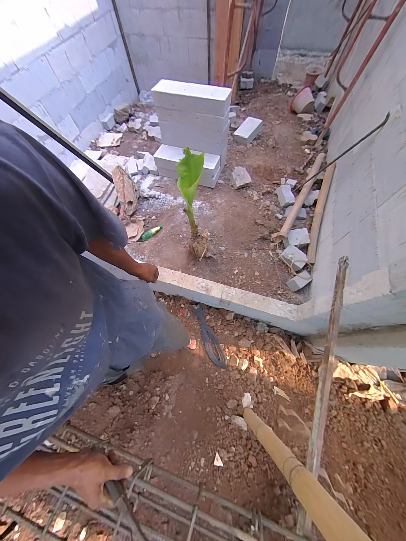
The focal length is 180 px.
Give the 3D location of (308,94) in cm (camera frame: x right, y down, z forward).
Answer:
(111.7, -187.0, 188.4)

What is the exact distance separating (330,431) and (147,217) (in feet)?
6.299

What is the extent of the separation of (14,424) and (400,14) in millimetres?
2571

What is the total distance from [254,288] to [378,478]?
3.615ft

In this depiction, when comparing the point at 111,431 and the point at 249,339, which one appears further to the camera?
the point at 249,339

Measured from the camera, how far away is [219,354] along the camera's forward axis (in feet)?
3.751

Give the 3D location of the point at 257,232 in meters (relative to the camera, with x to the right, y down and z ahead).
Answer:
(0.479, -0.330, 1.551)

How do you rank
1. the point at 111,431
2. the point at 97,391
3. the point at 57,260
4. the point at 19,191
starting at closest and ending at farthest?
the point at 19,191
the point at 57,260
the point at 111,431
the point at 97,391

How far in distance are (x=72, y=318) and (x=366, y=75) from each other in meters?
2.486

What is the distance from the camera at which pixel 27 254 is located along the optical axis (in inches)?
6.17

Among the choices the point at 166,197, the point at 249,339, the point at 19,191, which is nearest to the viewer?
the point at 19,191

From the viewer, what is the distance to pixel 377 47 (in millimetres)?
1303

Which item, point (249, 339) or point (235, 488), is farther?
point (249, 339)

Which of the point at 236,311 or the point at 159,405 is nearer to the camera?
the point at 159,405

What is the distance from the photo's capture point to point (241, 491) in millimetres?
756

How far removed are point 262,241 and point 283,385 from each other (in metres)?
1.077

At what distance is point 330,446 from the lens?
88.5 cm

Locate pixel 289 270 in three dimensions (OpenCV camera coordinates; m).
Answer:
(0.736, 0.001, 1.515)

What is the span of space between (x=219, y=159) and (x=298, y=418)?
1.887 metres

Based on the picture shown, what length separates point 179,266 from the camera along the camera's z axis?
4.827 feet

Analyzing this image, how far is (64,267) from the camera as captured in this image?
197 millimetres

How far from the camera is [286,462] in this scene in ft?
1.711

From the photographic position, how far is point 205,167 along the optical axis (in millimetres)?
1509
